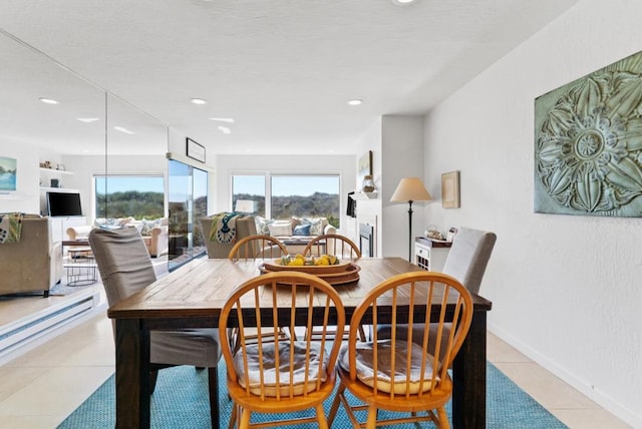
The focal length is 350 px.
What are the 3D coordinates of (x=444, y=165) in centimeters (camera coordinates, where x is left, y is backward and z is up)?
(-142, -402, 56)

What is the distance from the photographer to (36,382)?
2.22 m

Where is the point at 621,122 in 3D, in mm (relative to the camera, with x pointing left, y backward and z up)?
(-1545, -1808, 472)

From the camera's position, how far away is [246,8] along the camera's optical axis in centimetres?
216

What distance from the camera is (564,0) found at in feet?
6.80

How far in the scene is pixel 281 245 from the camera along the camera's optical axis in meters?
2.78

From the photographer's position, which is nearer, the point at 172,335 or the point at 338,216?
the point at 172,335

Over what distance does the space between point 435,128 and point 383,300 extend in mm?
3397

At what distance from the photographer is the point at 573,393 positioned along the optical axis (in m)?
2.09

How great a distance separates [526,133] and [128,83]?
3.60m

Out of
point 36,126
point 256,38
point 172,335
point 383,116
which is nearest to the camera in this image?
point 172,335

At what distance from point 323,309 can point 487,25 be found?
2.21 meters

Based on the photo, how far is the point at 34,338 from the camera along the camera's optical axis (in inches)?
112

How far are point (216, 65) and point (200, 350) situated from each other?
2.40m

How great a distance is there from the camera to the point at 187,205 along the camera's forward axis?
6477 mm

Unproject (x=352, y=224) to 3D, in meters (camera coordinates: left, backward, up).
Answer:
(-0.70, -7.73, -0.21)

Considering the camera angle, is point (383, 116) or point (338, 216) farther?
point (338, 216)

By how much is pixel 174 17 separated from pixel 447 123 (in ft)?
9.58

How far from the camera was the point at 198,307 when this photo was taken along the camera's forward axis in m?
1.33

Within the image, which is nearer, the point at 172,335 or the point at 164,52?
the point at 172,335

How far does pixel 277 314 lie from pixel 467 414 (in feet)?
2.89

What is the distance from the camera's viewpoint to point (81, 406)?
1945mm

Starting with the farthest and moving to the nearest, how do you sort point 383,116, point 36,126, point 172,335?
point 383,116, point 36,126, point 172,335
